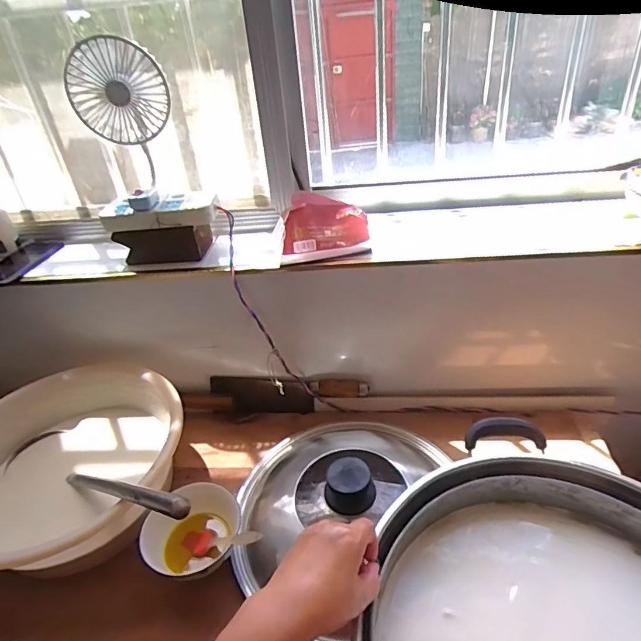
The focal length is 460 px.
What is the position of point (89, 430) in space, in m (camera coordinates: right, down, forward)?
(-0.412, 0.195, 0.823)

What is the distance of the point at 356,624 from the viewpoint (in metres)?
0.373

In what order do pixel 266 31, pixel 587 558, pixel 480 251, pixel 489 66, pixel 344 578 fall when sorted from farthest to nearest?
1. pixel 489 66
2. pixel 480 251
3. pixel 266 31
4. pixel 587 558
5. pixel 344 578

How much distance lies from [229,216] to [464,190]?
456mm

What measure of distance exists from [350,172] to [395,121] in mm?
154

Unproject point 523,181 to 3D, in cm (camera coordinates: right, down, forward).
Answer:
(38.5, -26.5, 87.9)

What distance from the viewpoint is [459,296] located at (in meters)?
0.932

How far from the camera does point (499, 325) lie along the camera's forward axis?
97.7 cm

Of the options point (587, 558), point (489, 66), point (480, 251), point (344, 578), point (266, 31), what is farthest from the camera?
point (489, 66)

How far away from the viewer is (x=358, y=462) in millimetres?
626

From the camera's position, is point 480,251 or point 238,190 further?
point 238,190

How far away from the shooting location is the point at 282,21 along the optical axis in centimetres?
69.0

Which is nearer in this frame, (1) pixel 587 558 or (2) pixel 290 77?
(1) pixel 587 558

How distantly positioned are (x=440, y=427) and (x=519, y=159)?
55.3 centimetres

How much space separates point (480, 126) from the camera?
0.902 m

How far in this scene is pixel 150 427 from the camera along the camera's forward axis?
2.649 ft

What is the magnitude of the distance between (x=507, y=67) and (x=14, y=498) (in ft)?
3.660

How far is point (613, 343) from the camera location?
104.3 centimetres

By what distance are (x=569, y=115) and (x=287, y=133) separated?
55.3 cm

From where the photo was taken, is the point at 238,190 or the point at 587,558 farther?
the point at 238,190

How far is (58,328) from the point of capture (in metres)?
1.039

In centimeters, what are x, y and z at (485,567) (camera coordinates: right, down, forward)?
(16.4, 24.4, 45.8)

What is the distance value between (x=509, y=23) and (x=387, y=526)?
2.809 feet
